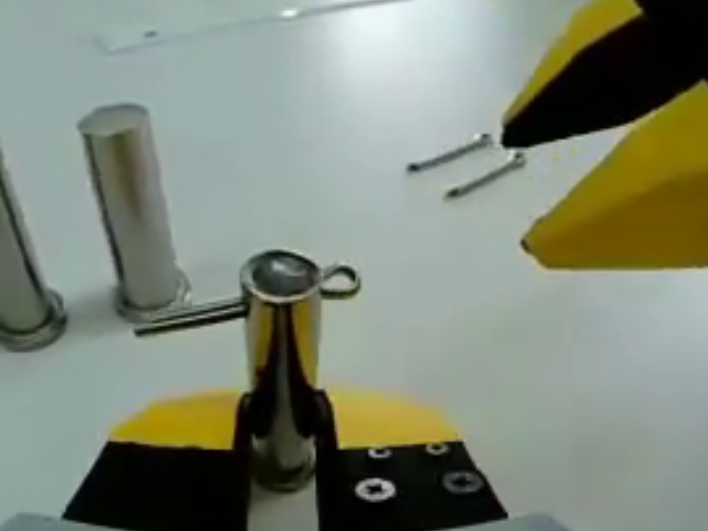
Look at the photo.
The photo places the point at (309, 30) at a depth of 39.3 cm.
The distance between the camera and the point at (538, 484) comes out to 12.9 cm.
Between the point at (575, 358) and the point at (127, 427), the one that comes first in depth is the point at (127, 427).
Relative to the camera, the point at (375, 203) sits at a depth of 21.9 cm.
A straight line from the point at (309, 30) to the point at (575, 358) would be 32.7 cm long.
